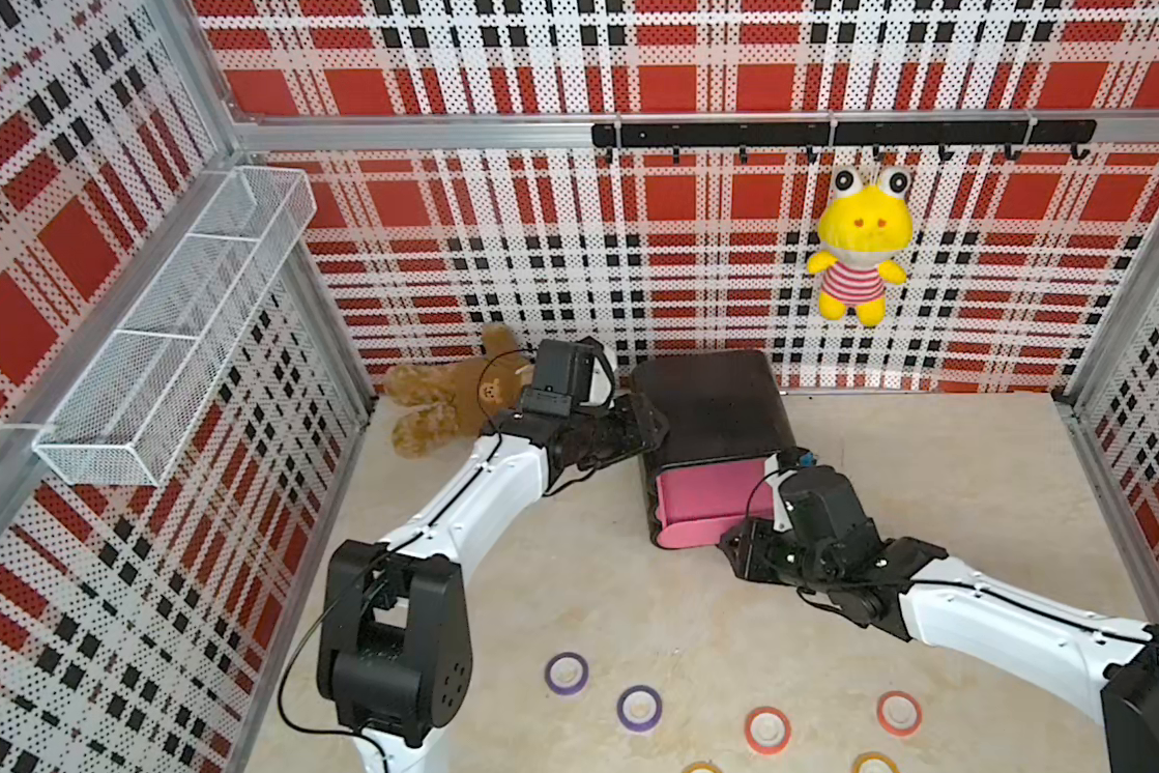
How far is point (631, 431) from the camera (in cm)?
85.6
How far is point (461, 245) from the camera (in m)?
1.07
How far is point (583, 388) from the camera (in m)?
0.78
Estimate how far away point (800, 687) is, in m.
0.93
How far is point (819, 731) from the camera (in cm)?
89.2
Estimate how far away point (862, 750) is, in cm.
87.4
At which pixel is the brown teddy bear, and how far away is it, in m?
(443, 404), 1.145 m
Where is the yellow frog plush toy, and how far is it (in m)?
(865, 224), 0.934 m
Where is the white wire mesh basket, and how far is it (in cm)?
(253, 218), 91.4 cm
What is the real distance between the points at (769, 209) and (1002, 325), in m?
0.43
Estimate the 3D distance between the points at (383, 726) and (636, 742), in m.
0.38
